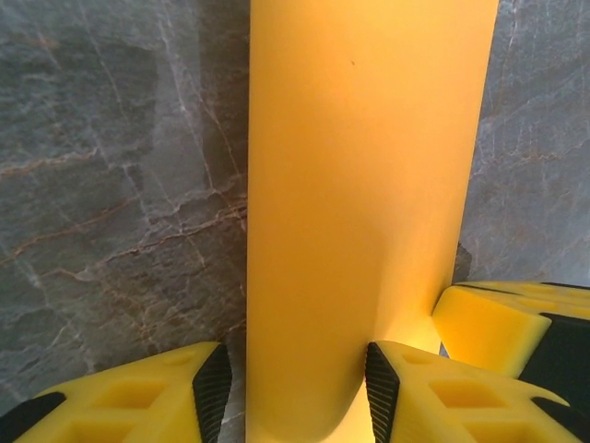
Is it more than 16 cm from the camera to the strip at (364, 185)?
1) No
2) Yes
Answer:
1
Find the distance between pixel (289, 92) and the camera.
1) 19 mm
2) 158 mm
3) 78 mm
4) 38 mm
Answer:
3
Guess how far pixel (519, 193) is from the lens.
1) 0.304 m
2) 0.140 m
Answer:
2
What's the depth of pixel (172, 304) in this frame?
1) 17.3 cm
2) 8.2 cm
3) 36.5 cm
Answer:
2
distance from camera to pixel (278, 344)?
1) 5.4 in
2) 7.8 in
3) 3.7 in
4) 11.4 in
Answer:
3
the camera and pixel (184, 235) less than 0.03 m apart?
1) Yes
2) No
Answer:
2
